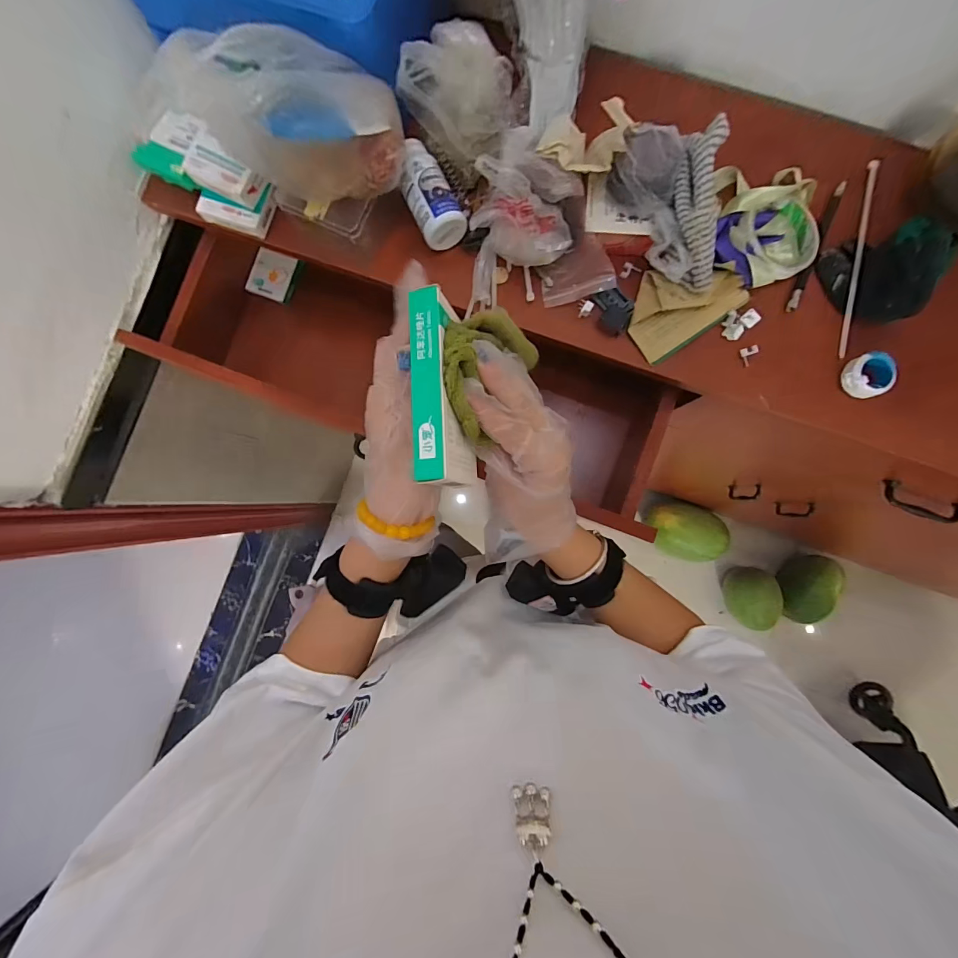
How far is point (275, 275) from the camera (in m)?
0.616
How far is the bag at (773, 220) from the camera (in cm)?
44.1
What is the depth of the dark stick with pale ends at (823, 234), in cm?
45.8
